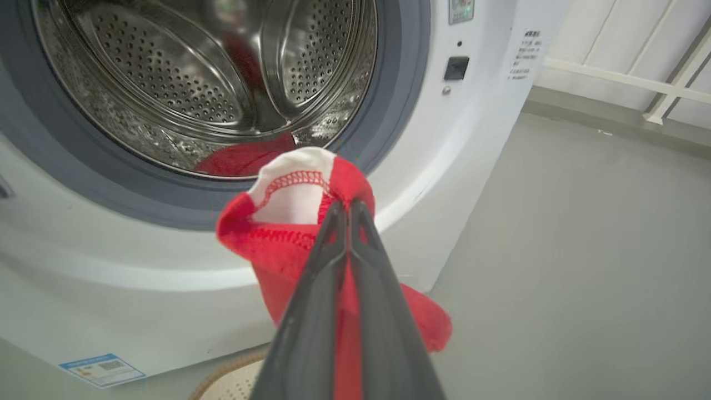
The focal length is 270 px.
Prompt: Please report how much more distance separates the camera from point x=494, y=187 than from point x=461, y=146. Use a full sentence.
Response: The extra depth of point x=494, y=187 over point x=461, y=146 is 58.8 centimeters.

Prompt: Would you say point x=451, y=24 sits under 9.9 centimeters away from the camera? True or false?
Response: False.

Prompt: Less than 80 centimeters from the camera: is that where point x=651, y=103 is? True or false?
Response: False.

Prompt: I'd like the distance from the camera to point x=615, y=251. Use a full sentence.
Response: Point x=615, y=251 is at a depth of 72.5 centimeters.

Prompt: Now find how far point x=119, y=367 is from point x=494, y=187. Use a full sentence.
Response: As the crow flies, point x=494, y=187 to point x=119, y=367 is 101.0 centimeters.

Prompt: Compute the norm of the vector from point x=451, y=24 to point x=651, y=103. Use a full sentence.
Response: The Euclidean distance from point x=451, y=24 to point x=651, y=103 measures 221.1 centimeters.

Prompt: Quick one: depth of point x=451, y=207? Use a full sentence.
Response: From the look of it, point x=451, y=207 is 40.0 centimeters from the camera.

